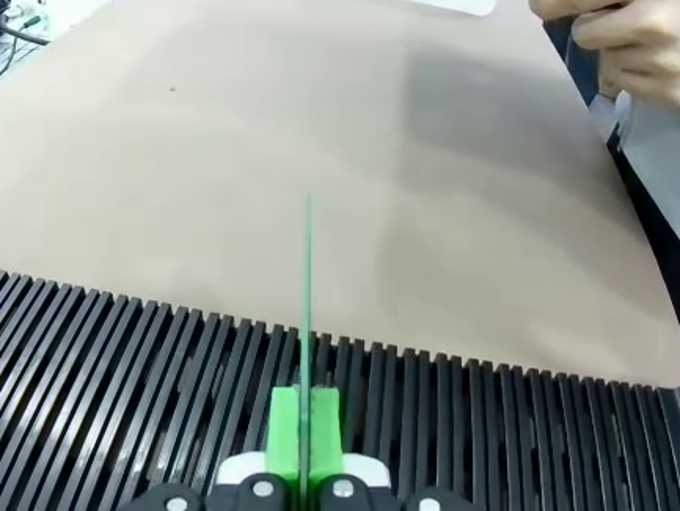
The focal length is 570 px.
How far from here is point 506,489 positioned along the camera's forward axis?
219 mm

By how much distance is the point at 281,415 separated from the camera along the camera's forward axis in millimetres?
132

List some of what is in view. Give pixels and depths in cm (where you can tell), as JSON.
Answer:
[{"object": "green PCB", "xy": [307, 305]}, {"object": "black slotted rack", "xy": [77, 414], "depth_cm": 21.5}]

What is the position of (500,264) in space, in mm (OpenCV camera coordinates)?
(103, 6, 355)

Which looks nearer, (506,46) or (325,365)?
(325,365)

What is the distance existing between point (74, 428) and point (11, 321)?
0.238ft

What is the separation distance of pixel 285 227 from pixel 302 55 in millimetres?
281

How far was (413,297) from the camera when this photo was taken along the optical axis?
1.059 feet

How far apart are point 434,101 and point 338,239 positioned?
9.17 inches

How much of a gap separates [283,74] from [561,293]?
0.330 meters

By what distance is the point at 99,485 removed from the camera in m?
0.197

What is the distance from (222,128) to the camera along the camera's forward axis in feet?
1.432

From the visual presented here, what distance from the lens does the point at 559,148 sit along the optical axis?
490 mm

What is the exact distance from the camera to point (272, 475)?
0.111m

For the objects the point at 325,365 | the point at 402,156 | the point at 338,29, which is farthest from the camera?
the point at 338,29

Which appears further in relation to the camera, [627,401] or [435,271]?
[435,271]

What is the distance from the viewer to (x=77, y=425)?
0.694 feet

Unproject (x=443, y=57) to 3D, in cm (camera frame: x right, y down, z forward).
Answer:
(12.0, -22.4, 60.9)
